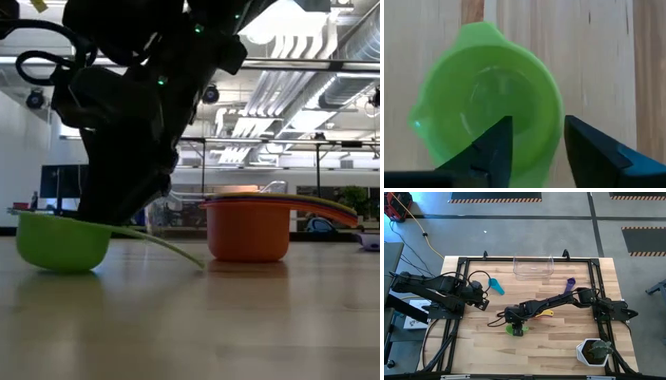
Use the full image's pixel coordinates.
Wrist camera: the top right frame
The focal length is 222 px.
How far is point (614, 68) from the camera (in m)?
0.123
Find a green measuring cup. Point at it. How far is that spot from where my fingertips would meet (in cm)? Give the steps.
Where the fingertips would meet: at (541, 124), depth ≈ 10.9 cm
Green measuring cup: at (489, 93), depth ≈ 12.3 cm
Ahead = object depth - fingertip depth = 12.3 - 10.9 = 1.4 cm
Right of the fingertips ≈ -2.8 cm
Down from the fingertips ≈ -1.5 cm
Straight-line distance = sqrt(ahead^2 + right^2 + down^2) = sqrt(1.4^2 + (-2.8)^2 + (-1.5)^2) = 3.5 cm
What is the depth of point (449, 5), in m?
0.145
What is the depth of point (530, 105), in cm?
12.0
